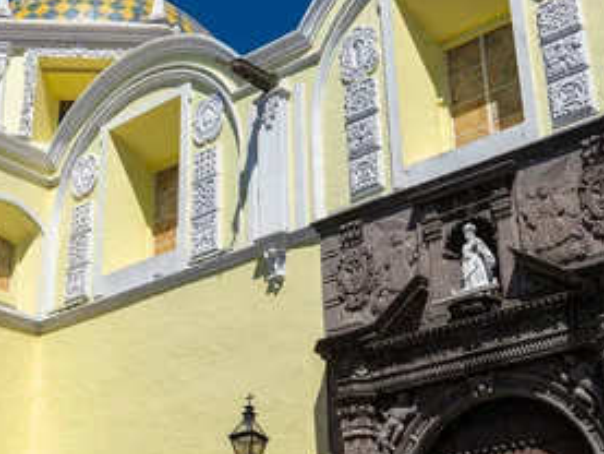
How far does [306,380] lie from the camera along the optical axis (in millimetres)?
8362

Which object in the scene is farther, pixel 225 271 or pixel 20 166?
pixel 20 166

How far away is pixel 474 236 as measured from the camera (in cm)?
774

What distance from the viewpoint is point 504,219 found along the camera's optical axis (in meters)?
7.65

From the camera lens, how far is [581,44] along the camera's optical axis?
7.85 m

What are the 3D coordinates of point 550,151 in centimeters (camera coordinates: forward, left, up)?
(762, -171, 52)

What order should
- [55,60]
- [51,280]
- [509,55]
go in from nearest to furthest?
[509,55] < [51,280] < [55,60]

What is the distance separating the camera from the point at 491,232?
7.73m

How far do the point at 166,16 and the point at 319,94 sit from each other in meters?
6.87

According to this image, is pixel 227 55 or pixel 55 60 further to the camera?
pixel 55 60

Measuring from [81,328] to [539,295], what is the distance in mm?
4778

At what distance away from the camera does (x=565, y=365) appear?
706cm

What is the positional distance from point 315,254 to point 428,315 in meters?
1.29

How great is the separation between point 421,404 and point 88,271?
4.15 meters

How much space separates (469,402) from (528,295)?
84 cm

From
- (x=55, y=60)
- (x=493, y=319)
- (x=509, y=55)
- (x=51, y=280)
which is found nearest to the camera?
(x=493, y=319)

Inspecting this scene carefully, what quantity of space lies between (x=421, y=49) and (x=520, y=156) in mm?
1775

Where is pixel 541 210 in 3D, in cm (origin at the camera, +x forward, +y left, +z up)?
(751, -163, 11)

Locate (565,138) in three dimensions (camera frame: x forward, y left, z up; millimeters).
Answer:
(7559, -1798, 599)

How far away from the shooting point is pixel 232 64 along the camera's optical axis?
957 cm

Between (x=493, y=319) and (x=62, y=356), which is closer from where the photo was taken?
(x=493, y=319)

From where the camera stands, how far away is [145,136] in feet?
36.1

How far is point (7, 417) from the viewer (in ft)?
32.7
